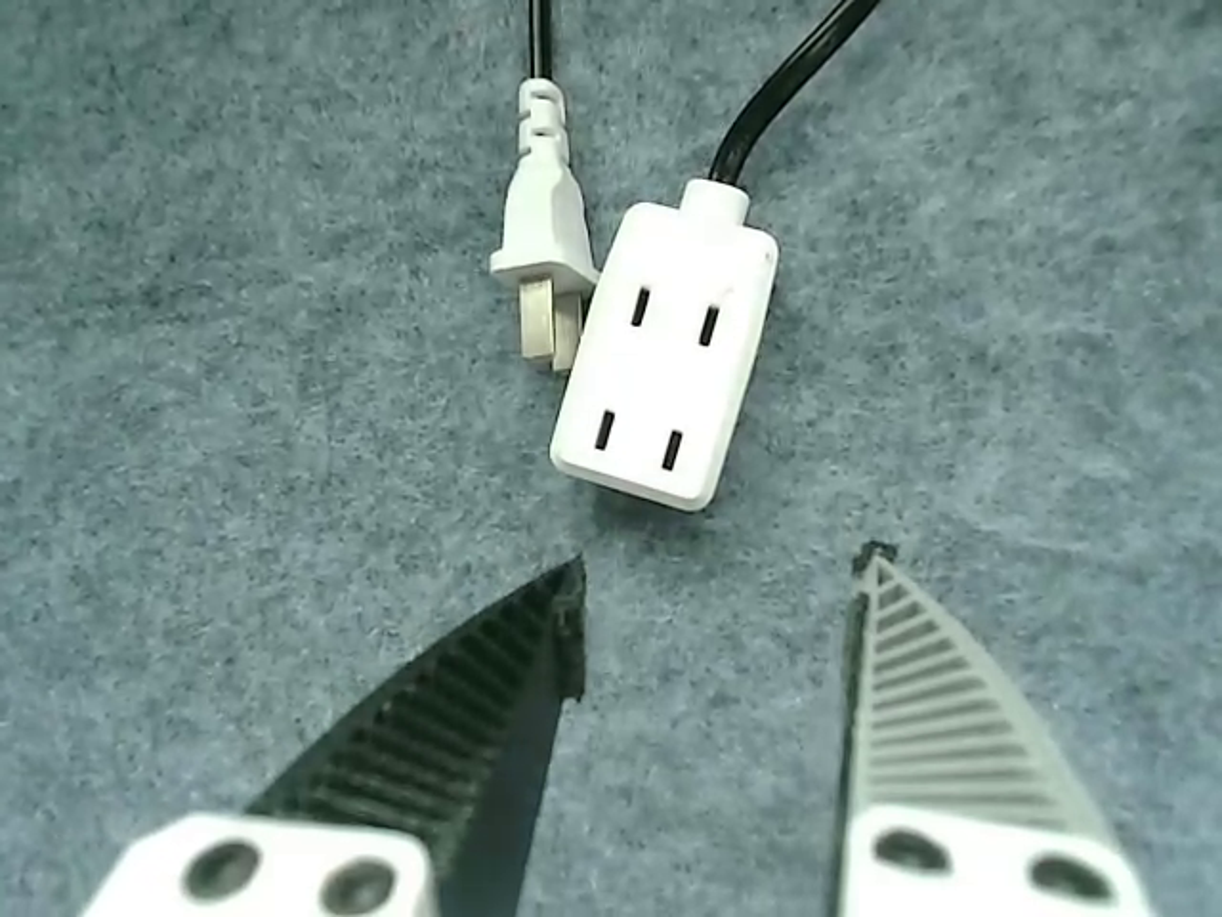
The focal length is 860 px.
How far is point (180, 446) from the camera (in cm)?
18.5
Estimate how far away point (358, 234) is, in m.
0.175
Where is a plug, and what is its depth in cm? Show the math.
Pixel: (669, 352)
Endpoints: (625, 491), (717, 183)
Apparent size = sqrt((717 - 625)**2 + (491 - 183)**2) = 321 px
Physical size ~ 5.6 cm
Depth = focal length * physical size / apparent size = 860 * 5.6 / 321 = 15.0 cm
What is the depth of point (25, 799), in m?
0.197
